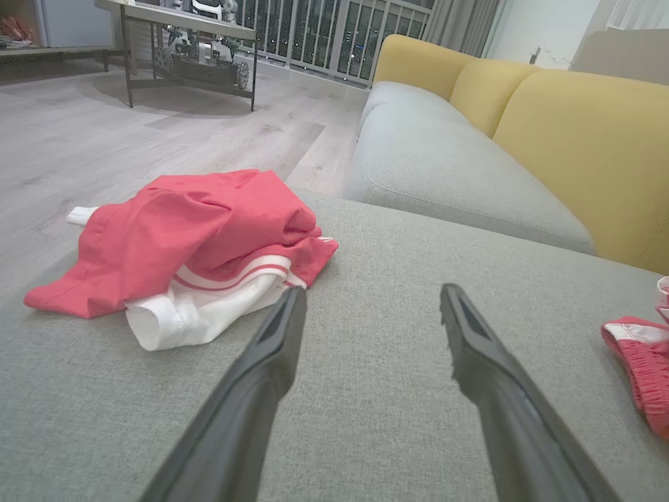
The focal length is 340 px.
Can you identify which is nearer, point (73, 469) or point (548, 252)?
point (73, 469)

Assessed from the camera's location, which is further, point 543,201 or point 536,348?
point 543,201

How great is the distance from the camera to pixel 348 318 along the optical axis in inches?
10.90

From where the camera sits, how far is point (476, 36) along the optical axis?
2731 mm

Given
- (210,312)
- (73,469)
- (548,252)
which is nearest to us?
(73,469)

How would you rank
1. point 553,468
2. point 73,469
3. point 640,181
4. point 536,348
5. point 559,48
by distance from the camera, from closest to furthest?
point 553,468 < point 73,469 < point 536,348 < point 640,181 < point 559,48

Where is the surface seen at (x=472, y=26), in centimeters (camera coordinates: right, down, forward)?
(117.0, -191.3, 270.6)

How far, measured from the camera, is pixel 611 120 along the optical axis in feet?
2.412

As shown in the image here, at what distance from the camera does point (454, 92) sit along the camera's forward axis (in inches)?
86.76

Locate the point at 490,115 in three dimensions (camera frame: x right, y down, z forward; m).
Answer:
(0.711, -0.622, 1.473)

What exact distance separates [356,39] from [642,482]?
3552 mm

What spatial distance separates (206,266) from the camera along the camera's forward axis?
263 millimetres

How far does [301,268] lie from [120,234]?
14.2 centimetres

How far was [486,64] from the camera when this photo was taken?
1.749 m

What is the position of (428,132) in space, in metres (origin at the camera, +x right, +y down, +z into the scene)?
(0.290, -0.367, 1.023)

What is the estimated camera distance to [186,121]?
5.578ft

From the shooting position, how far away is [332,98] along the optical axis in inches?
116.09

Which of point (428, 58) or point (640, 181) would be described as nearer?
point (640, 181)

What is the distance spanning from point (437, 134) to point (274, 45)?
281.6 cm

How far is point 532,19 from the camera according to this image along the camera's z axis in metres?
1.886

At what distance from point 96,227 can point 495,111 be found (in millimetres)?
1577

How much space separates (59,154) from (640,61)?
198.4 cm

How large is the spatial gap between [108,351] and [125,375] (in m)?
0.025
